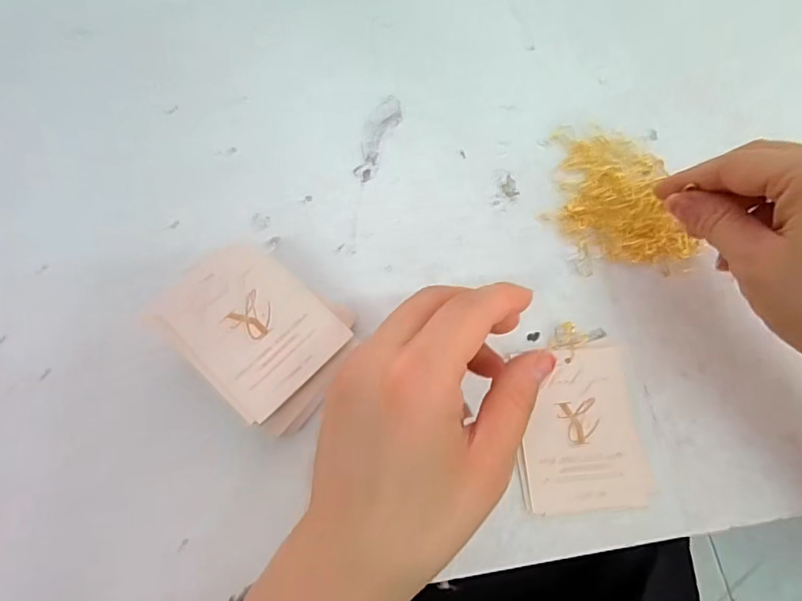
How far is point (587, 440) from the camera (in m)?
0.27
